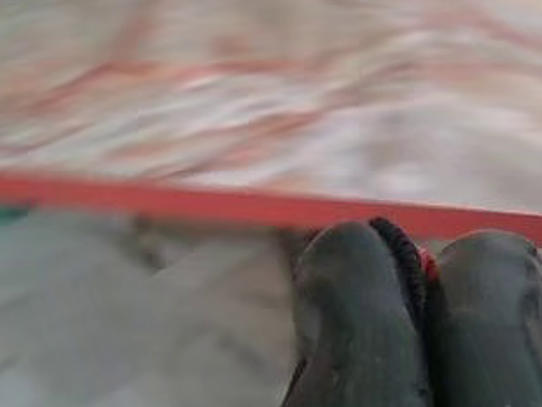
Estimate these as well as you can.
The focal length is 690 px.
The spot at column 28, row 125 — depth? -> It's about 34.8 centimeters away.
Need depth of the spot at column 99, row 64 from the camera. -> Around 41.0 centimeters.
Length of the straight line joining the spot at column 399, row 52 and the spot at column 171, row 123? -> That's roughly 15.0 centimeters.
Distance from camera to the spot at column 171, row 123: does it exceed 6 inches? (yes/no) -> Yes
